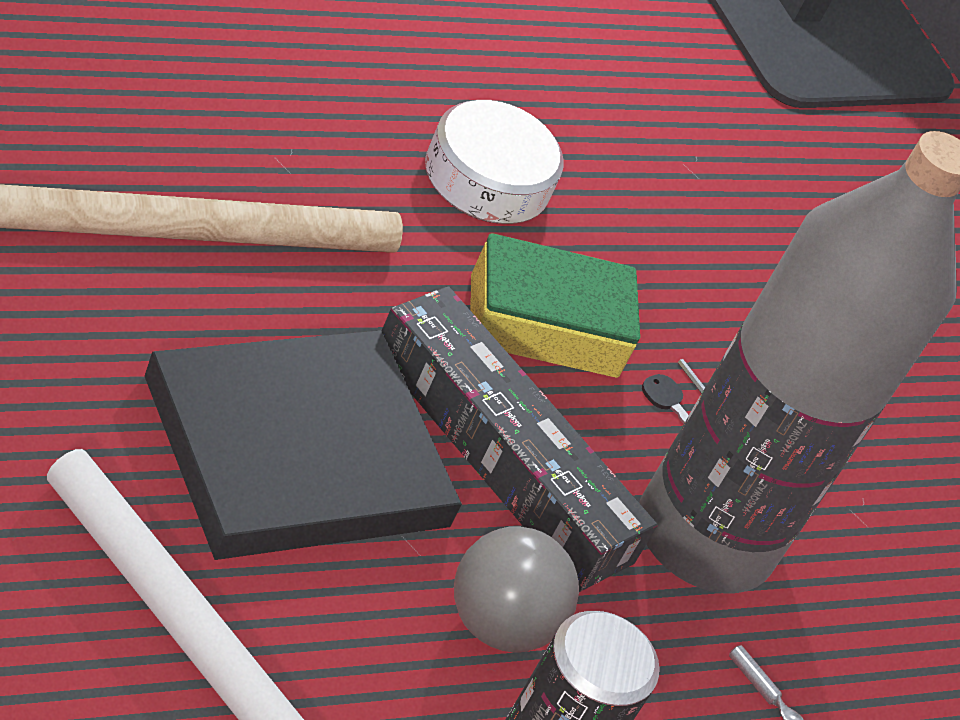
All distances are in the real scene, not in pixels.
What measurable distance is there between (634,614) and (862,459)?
0.731ft

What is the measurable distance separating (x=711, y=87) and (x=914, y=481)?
35.5 centimetres

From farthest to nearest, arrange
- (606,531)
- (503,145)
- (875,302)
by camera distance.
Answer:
1. (503,145)
2. (606,531)
3. (875,302)

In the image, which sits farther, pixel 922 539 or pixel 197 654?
pixel 922 539

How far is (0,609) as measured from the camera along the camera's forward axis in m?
1.15

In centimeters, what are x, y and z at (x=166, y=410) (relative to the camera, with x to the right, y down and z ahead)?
(-17.2, 2.8, 125.1)

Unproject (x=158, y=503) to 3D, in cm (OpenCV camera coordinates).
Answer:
(-17.2, 7.7, 122.2)

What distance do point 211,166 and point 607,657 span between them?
1.575ft

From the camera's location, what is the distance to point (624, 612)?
1274 mm

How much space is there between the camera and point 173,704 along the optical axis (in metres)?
1.14

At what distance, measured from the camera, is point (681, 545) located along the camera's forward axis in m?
1.29

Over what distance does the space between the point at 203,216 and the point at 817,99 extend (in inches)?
20.17

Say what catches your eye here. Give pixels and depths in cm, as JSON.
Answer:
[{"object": "box", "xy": [515, 436], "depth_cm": 128.3}, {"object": "ball", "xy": [515, 589], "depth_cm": 118.3}]

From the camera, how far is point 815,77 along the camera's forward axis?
1.66 m

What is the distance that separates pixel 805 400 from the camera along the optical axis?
1.19 m

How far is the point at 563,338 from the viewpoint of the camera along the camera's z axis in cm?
136.9

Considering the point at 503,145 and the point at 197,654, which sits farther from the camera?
the point at 503,145

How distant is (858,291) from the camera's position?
114.0cm
